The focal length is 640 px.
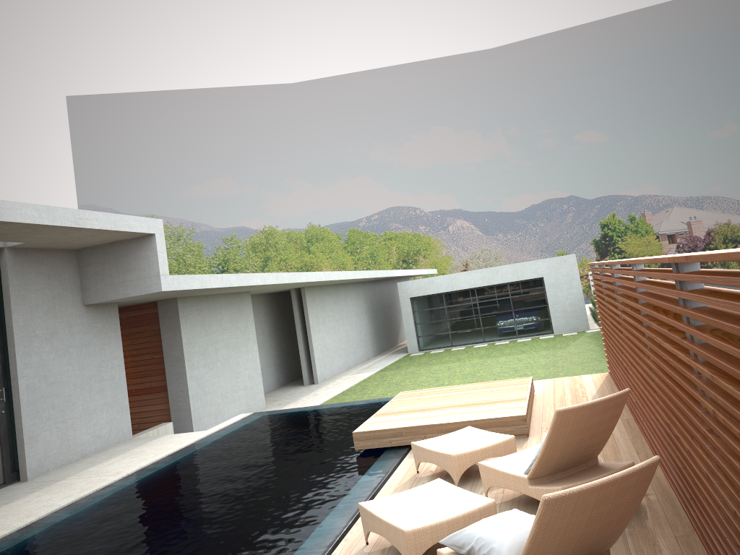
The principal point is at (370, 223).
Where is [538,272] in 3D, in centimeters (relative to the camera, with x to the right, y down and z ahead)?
(626, 181, 2368)

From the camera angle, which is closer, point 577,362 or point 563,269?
point 577,362

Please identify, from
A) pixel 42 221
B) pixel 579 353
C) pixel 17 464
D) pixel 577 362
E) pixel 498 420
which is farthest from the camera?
pixel 579 353

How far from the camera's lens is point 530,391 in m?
8.40

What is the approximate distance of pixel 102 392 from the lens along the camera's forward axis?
1050 cm

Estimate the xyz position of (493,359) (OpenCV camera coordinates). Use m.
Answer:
(3.65, 4.01, 18.89)

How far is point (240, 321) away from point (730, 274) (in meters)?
14.0

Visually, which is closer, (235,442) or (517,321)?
(235,442)

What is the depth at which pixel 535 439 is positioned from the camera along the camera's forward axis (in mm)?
6815

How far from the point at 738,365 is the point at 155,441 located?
9734 mm

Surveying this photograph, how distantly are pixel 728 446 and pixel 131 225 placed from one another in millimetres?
8555

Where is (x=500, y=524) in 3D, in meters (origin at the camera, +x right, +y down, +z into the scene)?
(0.71, 1.63, 3.47)

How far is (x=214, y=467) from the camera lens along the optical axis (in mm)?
7857

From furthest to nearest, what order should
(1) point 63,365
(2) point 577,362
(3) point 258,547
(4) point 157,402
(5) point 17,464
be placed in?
(2) point 577,362 > (4) point 157,402 > (1) point 63,365 > (5) point 17,464 > (3) point 258,547

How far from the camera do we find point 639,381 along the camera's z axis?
19.2 feet

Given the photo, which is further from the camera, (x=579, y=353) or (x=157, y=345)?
(x=579, y=353)

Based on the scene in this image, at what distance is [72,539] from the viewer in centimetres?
590

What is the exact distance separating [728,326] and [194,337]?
12318 mm

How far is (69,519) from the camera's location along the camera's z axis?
6.57m

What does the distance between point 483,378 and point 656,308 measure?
38.3ft

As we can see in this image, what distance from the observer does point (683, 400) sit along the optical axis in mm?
3774

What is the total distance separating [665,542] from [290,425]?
22.3 feet

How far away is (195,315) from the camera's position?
535 inches
